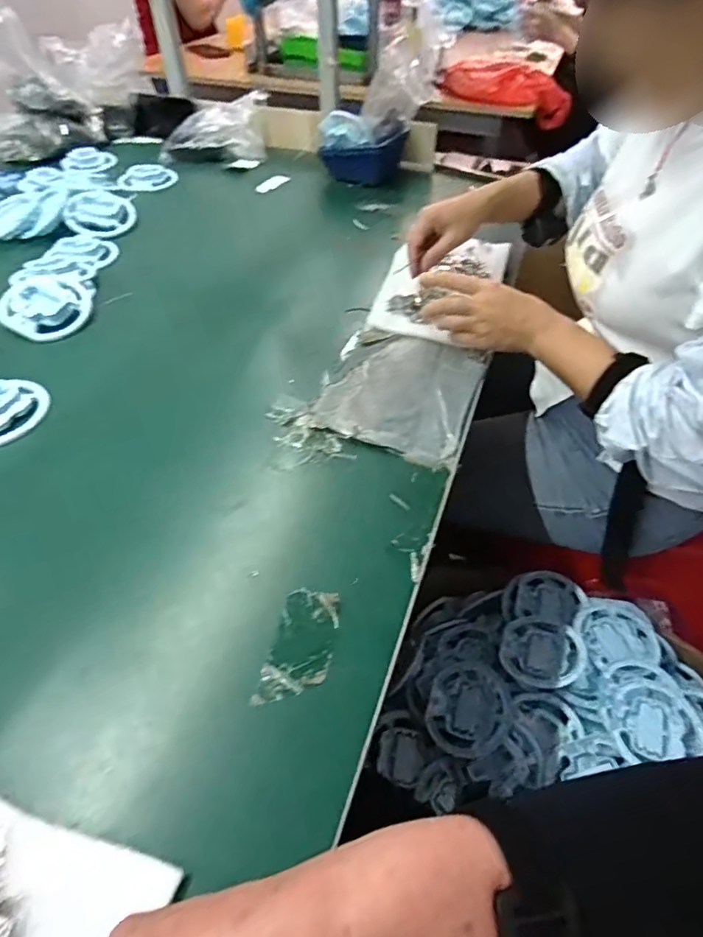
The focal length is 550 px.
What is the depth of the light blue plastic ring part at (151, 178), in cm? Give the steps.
Edge pixels: (117, 179), (178, 177)
Actual size ~ 11.6 cm
Size in the image = sqrt((178 - 117)**2 + (179 - 177)**2) = 61 px
Depth = focal length * actual size / size in the image = 550 * 11.6 / 61 = 104.6 cm
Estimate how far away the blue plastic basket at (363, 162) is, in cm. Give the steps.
Edge pixels: (318, 153), (407, 137)
Actual size ~ 16.7 cm
Size in the image = sqrt((407 - 318)**2 + (153 - 137)**2) = 90 px
Depth = focal length * actual size / size in the image = 550 * 16.7 / 90 = 102.1 cm
